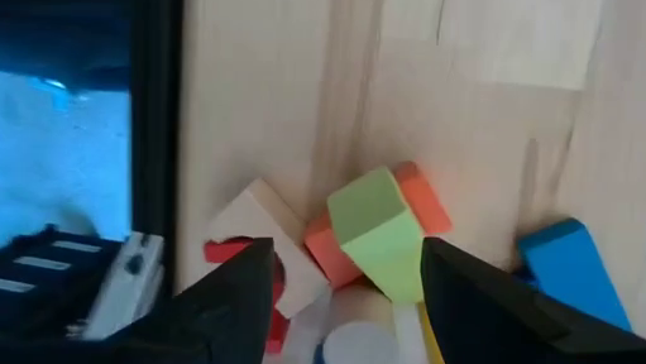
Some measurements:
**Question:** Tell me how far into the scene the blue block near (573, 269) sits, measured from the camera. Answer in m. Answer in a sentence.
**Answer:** The camera sees the blue block near (573, 269) at a depth of 0.197 m.

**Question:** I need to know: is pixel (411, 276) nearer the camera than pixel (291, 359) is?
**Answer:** yep

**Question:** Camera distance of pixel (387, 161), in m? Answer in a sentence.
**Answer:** The camera sees pixel (387, 161) at a depth of 0.207 m.

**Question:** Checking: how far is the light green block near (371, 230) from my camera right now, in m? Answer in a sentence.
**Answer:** The light green block near (371, 230) has a depth from the camera of 0.168 m.

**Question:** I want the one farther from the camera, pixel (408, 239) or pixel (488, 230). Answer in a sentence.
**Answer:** Of pixel (408, 239) and pixel (488, 230), the camera is farther from pixel (488, 230).

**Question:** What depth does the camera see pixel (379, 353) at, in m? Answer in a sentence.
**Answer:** Pixel (379, 353) sits 0.174 m from the camera.

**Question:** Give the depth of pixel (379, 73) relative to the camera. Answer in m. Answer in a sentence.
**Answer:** Pixel (379, 73) has a depth from the camera of 0.199 m.

